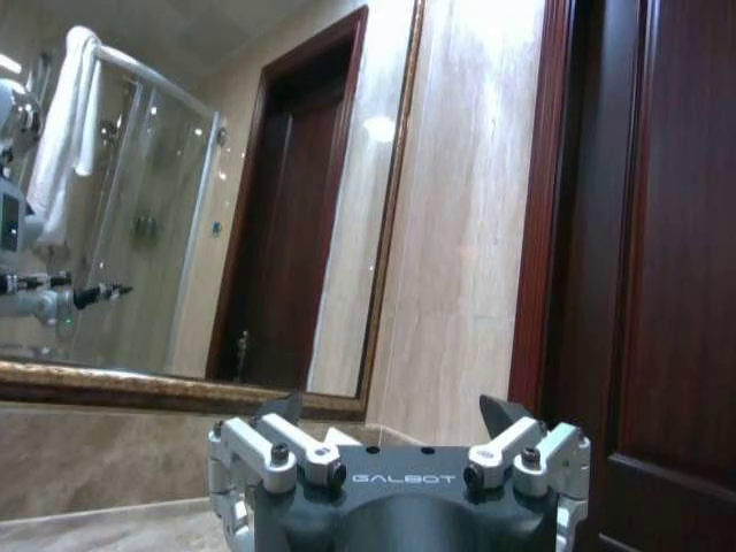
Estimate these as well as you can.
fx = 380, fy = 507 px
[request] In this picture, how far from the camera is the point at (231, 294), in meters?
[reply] 1.863 m
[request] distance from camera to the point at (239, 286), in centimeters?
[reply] 189.1 cm
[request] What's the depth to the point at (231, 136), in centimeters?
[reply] 215.0 cm
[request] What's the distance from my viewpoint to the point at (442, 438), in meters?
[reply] 0.980 m
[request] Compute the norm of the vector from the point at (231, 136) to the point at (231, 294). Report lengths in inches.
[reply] 29.3 in
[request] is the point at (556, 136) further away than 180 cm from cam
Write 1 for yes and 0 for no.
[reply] 0
